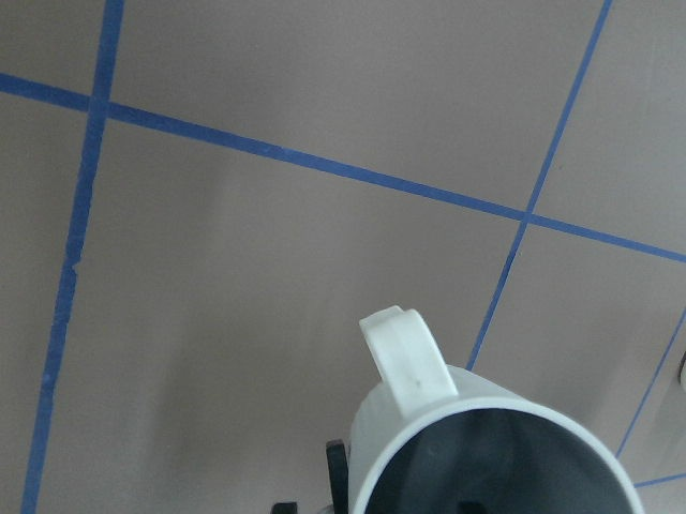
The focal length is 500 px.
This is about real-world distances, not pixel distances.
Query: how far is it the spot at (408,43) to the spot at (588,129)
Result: 23.4 cm.
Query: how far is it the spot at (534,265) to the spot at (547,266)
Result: 2.1 cm.
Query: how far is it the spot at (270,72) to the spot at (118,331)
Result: 20.7 cm.
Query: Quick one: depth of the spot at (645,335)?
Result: 69.0 cm.
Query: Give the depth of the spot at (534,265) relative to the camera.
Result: 52.9 cm.
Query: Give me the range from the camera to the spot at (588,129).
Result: 50.0 cm.
